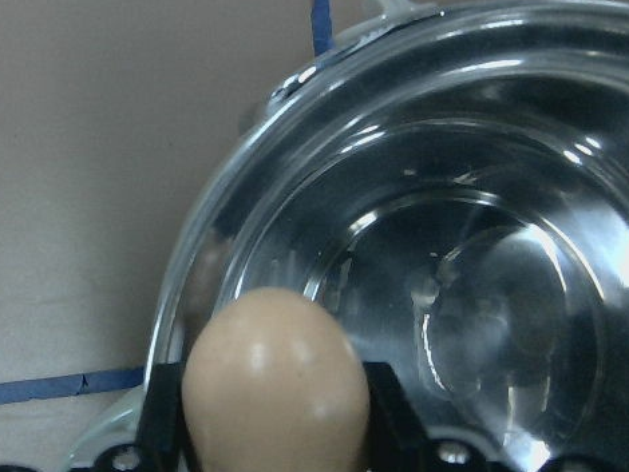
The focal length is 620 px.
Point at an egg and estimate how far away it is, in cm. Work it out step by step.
Position in the image: (276, 395)
Endpoints: (182, 393), (368, 393)
Span in the image = 368 - 182 = 186 px
Physical span: about 4.2 cm
Distance from the camera = focal length * physical span / span in the image = 620 * 4.2 / 186 = 14.0 cm
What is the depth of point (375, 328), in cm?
26.8
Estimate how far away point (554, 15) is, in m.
0.19
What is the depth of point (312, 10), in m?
0.31
